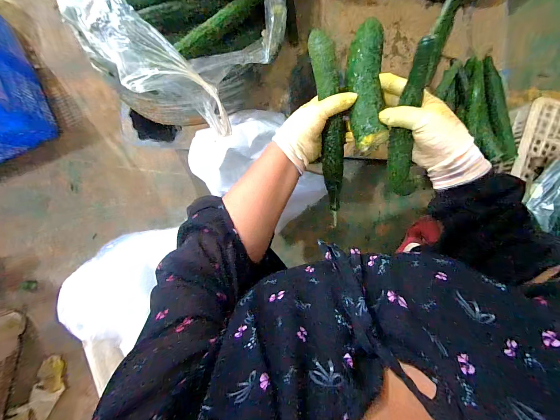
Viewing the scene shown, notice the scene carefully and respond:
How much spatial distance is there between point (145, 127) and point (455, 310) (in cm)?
72.6

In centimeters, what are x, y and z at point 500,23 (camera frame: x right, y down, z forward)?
(58.1, -49.3, 68.1)

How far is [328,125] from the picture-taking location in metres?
0.388

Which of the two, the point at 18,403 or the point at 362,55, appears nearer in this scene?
the point at 362,55

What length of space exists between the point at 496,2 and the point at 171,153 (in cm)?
95.9

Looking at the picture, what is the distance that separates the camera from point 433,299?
231 mm

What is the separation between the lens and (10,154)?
2.591 feet

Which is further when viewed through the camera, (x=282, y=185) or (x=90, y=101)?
(x=90, y=101)

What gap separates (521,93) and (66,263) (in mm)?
1547

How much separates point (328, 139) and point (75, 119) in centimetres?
83.7

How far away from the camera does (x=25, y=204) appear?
877mm

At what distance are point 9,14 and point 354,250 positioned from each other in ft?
4.010

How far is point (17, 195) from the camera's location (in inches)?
33.86

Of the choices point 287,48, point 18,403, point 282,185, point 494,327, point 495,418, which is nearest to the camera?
point 495,418

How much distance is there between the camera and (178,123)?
65.3cm

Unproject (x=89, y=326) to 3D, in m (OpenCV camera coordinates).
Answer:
(-0.444, 0.270, 0.653)

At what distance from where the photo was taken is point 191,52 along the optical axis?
0.456 m

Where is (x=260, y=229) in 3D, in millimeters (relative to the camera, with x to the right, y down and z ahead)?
(-23, 24, 338)

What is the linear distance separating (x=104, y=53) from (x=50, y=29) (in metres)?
0.711

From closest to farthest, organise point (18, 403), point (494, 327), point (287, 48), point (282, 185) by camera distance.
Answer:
point (494, 327), point (282, 185), point (287, 48), point (18, 403)

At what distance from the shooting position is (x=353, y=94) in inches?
14.23

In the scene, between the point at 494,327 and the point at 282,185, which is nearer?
the point at 494,327

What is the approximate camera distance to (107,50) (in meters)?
0.423
